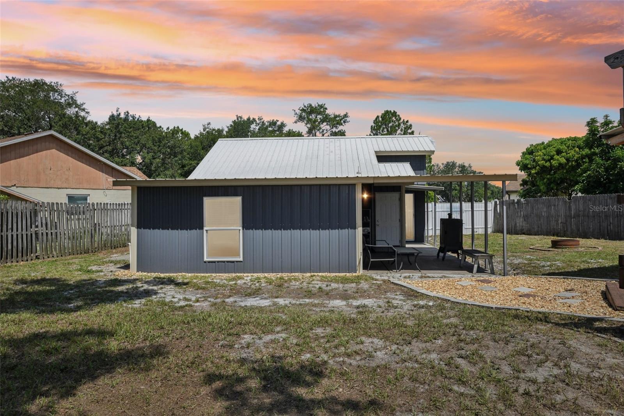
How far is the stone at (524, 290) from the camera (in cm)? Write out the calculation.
Edge pixels: (513, 288), (532, 291)
Actual size ≈ 35.2 cm
Size in pixels = sqrt((532 - 513)^2 + (291 - 288)^2) = 19 px
Focal length ≈ 420 px
Distance from the camera = focal length * actual size / size in pixels = 420 * 35.2 / 19 = 778.1 cm
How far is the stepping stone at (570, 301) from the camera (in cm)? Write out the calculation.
Edge pixels: (559, 300), (582, 301)
Actual size ≈ 38.9 cm
Size in pixels = sqrt((582 - 559)^2 + (301 - 300)^2) = 23 px
Distance from the camera = focal length * actual size / size in pixels = 420 * 38.9 / 23 = 710.3 cm
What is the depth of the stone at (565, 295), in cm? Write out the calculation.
Edge pixels: (554, 294), (579, 294)
Actual size ≈ 44.5 cm
Size in pixels = 579 - 554 = 25 px
Distance from the camera = focal length * actual size / size in pixels = 420 * 44.5 / 25 = 747.6 cm
